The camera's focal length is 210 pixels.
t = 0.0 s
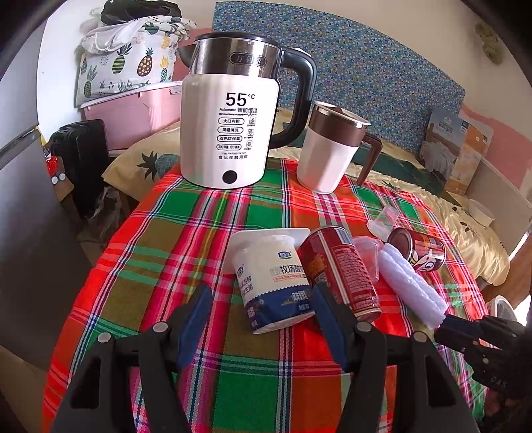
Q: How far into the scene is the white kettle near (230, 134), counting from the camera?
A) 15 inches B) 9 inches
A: B
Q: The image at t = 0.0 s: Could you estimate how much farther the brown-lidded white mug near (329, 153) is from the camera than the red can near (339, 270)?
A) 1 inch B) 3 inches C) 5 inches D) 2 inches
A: C
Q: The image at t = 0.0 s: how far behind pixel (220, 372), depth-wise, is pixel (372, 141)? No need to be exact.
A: 6 inches.
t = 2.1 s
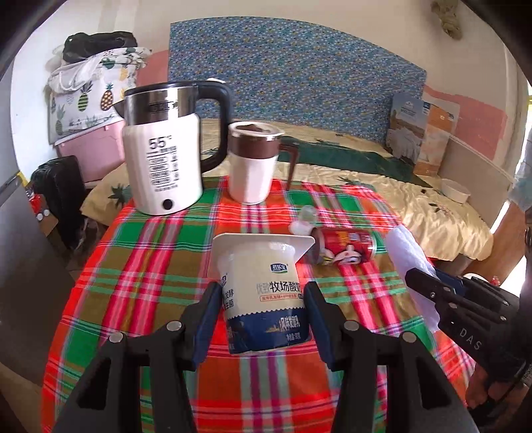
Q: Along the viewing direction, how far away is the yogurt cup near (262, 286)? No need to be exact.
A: 4 inches.
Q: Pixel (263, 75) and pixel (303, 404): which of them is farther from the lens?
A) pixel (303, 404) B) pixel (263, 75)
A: B
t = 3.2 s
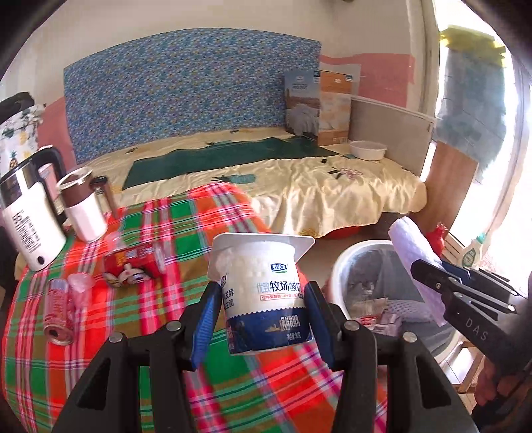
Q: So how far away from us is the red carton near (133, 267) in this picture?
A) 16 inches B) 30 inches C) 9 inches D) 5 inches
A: C
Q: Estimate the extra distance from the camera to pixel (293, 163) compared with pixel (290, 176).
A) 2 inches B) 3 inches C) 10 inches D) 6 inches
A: D
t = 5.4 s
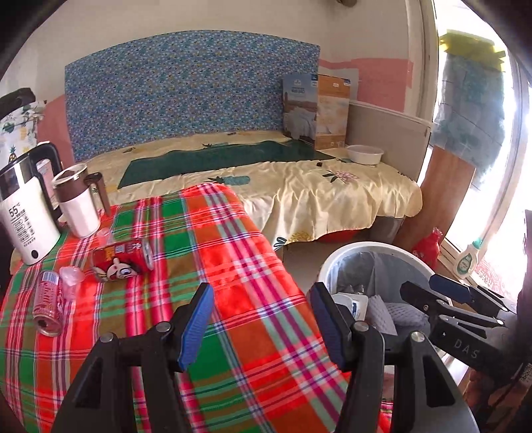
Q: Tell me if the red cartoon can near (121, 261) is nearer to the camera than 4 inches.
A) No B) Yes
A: A
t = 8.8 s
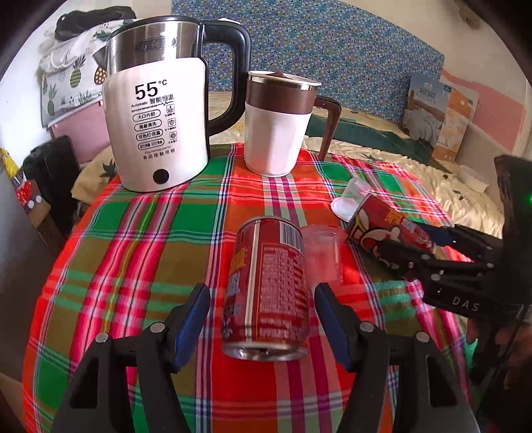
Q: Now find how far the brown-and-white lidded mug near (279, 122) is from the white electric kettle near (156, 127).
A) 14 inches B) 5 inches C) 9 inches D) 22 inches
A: B
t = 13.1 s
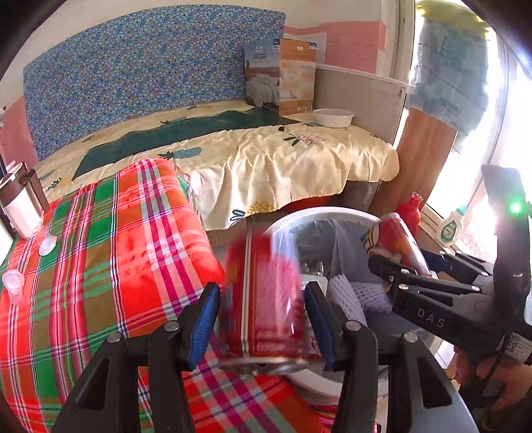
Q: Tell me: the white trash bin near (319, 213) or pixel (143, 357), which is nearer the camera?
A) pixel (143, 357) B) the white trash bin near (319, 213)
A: A
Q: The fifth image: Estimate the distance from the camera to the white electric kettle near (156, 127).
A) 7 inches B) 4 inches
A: A
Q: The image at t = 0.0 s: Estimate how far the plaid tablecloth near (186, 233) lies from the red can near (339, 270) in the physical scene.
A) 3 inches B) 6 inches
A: B
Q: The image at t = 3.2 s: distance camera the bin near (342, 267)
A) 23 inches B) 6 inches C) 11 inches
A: C
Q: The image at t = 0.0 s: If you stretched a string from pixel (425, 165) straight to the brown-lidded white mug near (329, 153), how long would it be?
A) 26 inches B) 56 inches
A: B
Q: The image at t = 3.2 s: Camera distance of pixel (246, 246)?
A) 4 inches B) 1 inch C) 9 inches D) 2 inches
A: A
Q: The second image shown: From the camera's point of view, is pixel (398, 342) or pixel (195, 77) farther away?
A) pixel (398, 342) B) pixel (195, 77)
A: B
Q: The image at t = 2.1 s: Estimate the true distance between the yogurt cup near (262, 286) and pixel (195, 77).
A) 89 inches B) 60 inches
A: B
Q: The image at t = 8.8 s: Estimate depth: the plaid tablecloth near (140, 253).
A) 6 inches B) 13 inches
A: A
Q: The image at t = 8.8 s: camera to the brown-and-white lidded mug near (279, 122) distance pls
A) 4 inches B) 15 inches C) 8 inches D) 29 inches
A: C
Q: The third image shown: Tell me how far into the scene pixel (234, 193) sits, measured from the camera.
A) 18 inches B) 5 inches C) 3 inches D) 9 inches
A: A
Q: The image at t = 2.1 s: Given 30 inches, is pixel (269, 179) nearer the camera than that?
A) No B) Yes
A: B
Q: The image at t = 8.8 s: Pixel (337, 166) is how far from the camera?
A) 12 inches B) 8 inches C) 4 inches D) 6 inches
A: A
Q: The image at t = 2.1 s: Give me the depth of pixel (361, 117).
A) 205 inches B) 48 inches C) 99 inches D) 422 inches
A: B
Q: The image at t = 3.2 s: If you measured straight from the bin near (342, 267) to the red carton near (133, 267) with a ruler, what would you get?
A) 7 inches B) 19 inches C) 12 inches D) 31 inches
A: C
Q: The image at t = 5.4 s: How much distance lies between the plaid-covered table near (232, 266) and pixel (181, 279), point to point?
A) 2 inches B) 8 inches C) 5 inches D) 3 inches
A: D
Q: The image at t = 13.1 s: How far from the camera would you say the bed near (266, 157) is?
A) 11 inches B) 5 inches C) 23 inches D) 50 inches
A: C
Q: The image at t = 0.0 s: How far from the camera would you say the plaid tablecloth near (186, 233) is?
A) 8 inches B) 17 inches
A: A
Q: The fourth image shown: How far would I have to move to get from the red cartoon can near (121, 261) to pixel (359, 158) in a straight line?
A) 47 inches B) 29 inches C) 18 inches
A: A
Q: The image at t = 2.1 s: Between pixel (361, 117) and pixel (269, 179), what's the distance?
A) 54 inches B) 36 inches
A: A
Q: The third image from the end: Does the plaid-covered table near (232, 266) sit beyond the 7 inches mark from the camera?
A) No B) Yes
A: B
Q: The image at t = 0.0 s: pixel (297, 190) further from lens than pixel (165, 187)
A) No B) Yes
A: B
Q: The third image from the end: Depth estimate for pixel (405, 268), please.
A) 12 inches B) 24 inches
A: A
